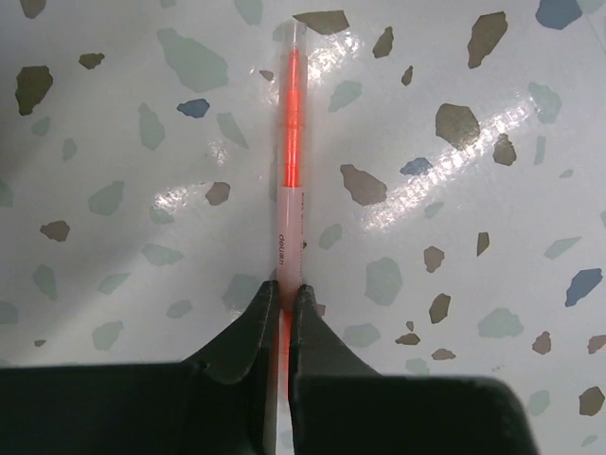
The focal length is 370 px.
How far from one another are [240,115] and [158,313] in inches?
3.45

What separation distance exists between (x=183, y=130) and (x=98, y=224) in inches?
1.99

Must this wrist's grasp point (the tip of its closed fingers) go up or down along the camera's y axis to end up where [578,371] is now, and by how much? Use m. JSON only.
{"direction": "down", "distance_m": 0.039}

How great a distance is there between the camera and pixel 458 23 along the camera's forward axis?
0.416 ft

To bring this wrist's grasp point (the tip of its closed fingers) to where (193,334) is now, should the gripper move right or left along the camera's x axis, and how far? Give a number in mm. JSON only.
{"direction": "left", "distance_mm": 41}

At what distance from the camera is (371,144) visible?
137 millimetres

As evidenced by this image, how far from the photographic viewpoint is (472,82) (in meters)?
0.13

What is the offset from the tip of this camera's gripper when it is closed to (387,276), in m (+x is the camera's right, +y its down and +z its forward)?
(0.040, -0.006, 0.003)

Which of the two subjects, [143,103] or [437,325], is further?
[437,325]

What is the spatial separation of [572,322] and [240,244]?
147 millimetres

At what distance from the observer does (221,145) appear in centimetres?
13.6

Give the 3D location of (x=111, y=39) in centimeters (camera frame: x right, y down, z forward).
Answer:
(-6.8, -6.6, 12.6)

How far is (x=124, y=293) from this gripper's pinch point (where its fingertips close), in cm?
6.8

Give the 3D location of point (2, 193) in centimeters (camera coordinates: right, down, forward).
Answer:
(-11.7, -1.4, 13.9)

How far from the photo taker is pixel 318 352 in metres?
0.08

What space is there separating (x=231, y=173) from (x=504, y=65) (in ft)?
0.35

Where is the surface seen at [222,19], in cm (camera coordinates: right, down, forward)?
(-2.9, -7.2, 12.5)

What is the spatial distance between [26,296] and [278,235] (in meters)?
0.11

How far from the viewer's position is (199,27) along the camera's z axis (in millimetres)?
125

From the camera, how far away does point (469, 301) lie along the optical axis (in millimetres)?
156

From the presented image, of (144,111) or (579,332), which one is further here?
(579,332)

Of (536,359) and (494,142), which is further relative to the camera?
(536,359)

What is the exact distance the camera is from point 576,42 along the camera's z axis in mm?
129

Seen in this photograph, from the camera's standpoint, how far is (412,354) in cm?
16.2

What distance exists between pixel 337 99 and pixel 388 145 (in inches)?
1.00
